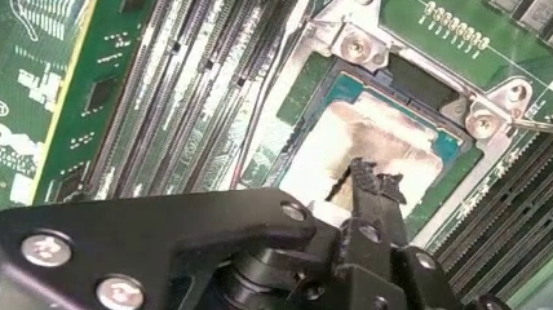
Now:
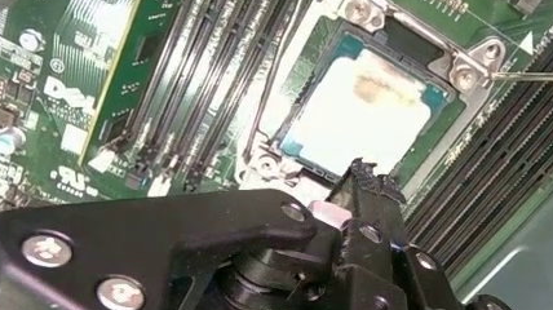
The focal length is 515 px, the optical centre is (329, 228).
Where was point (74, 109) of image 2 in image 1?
[23, 157]
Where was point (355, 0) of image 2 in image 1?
[353, 36]
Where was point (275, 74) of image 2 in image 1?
[258, 119]
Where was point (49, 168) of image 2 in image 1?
out of view
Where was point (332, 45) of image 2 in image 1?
[325, 87]
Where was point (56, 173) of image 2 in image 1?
hidden
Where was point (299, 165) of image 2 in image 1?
hidden
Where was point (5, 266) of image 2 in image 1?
on the gripper
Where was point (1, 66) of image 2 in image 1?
out of view
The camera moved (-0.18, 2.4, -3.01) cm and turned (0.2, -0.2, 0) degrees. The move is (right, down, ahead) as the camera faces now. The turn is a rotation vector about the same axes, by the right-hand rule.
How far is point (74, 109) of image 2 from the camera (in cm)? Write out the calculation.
In image 1: (23, 157)
Lens distortion: small
Without the rotation = (23, 157) rotated by (-0.2, 0.2, 0) degrees = (26, 159)
Shift in y = 159 - 109 = 50 px
Pixels from centre = 159 - 228 = -69 px
Depth = (focal length × move down - pixels from centre × move ahead) / shift = (515 × 2.4 - (-69) × (-3.01)) / 50 = (1236 - 207.69) / 50 = 1028.31 / 50 = 20.6 cm
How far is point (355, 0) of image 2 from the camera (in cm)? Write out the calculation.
In image 1: (353, 36)
Lens distortion: small
Without the rotation = (353, 36) rotated by (-0.2, 0.2, 0) degrees = (355, 38)
Shift in y = 38 - 0 = 38 px
Pixels from centre = 38 - 228 = -190 px
Depth = (focal length × move down - pixels from centre × move ahead) / shift = (515 × 2.4 - (-190) × (-3.01)) / 38 = (1236 - 571.9) / 38 = 664.1 / 38 = 17.5 cm
